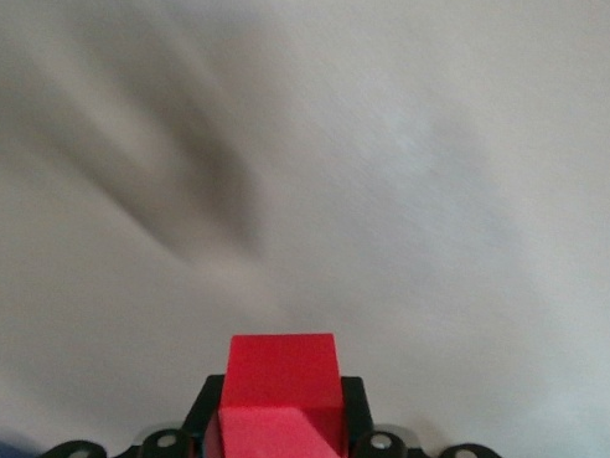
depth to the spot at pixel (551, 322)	27 cm
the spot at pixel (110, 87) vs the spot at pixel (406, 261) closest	The spot at pixel (110, 87)
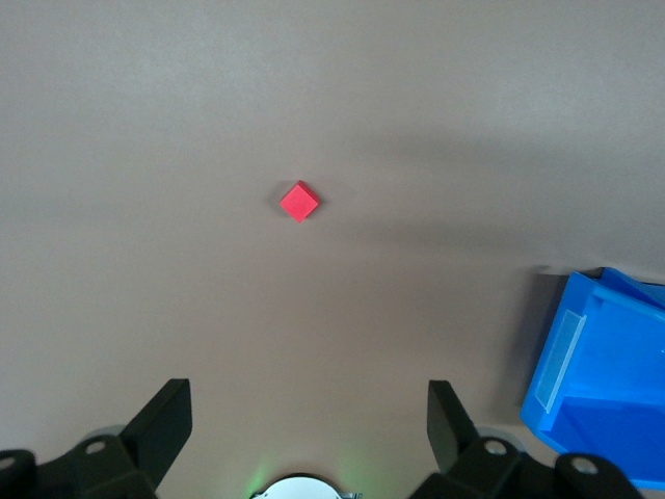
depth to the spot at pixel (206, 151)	51 cm
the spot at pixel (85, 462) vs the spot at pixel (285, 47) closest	The spot at pixel (85, 462)
